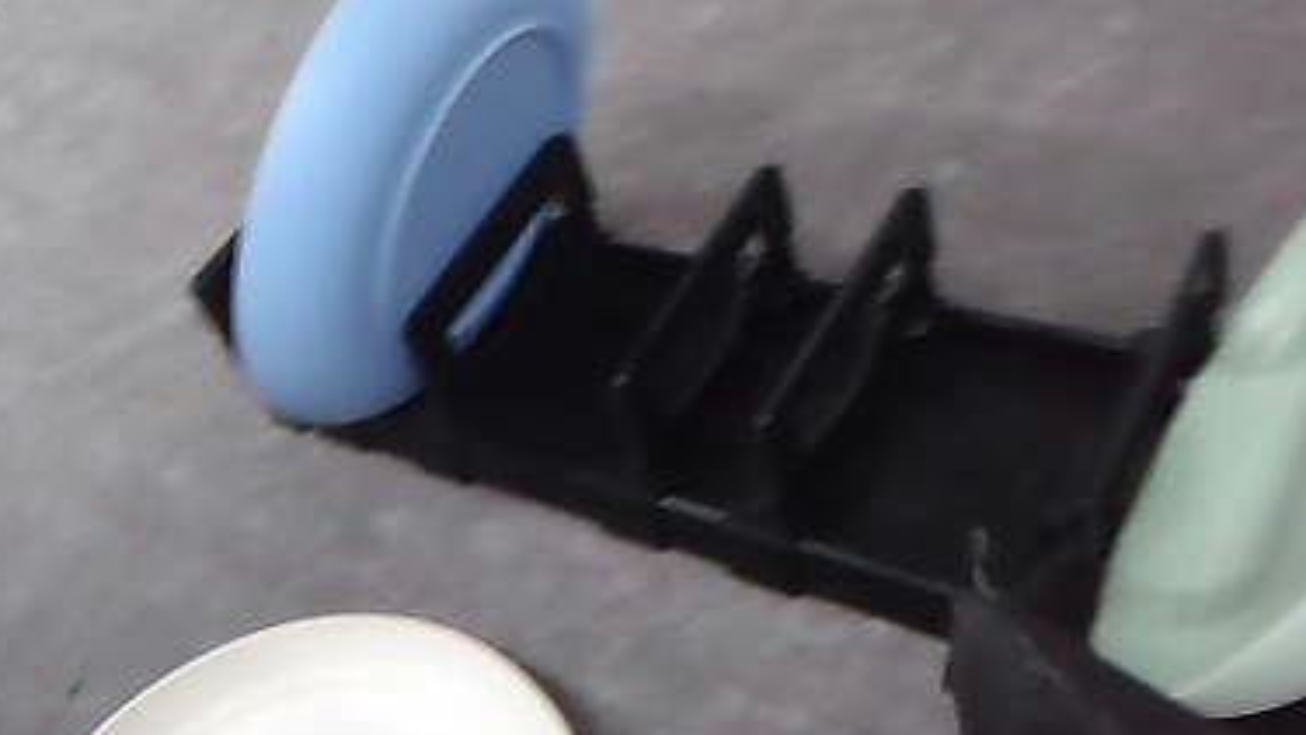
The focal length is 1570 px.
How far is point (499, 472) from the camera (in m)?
0.56
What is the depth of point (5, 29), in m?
0.98
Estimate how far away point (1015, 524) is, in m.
0.47
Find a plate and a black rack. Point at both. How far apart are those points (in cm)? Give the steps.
Plate: pixel (444, 64), depth ~ 47.8 cm
Black rack: pixel (879, 447), depth ~ 50.9 cm
Offset in the image plane ~ 18.5 cm
Depth offset = 50.9 - 47.8 = 3.1 cm
Total distance = sqrt(offset in the image plane**2 + depth offset**2) = sqrt(18.5**2 + 3.1**2) = 18.8 cm
